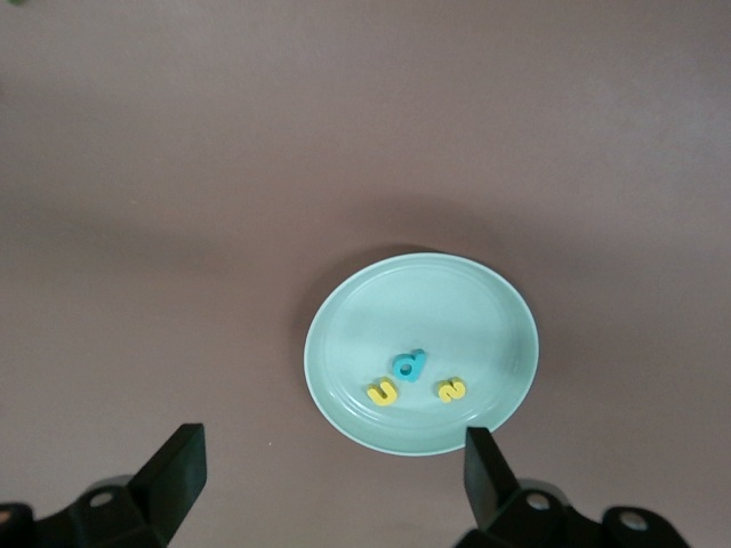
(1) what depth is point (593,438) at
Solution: 43.5 cm
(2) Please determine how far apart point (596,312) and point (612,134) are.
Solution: 15.0 cm
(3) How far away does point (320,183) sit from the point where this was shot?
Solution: 34.7 cm
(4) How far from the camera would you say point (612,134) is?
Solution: 33.5 cm
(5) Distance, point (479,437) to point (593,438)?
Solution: 37.1 cm
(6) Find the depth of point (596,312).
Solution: 38.7 cm
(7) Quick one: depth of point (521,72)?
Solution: 31.9 cm
